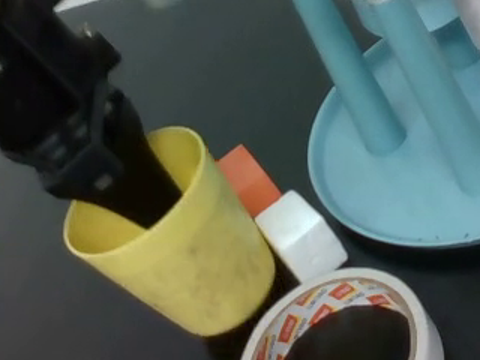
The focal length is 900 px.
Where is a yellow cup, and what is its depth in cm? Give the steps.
Pixel: (200, 266)
Edge pixels: (128, 289), (235, 194)
Apparent span = √((235 - 128)² + (289 - 194)²) = 143 px
Actual span ≈ 6.0 cm
Distance from the camera = focal length × actual span / apparent span = 900 × 6.0 / 143 = 37.8 cm
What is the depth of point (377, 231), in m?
0.417
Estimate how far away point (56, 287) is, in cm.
51.1
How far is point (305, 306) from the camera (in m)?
0.394
